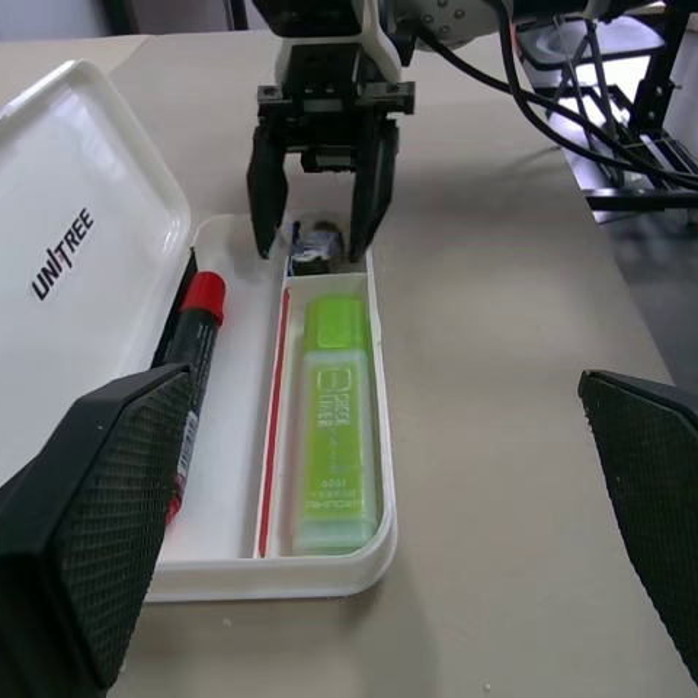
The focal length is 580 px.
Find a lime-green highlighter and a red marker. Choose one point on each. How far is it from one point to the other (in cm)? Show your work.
Lime-green highlighter: pixel (336, 502), depth ≈ 16.4 cm
Red marker: pixel (202, 304), depth ≈ 22.5 cm
Difference across the image ≈ 8.2 cm
Depth difference = 22.5 - 16.4 = 6.1 cm
Total distance = sqrt(difference across the image^2 + depth difference^2) = sqrt(8.2^2 + 6.1^2) = 10.2 cm
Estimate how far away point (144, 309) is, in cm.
22.1
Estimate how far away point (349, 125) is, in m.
0.273
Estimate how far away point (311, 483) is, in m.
0.170
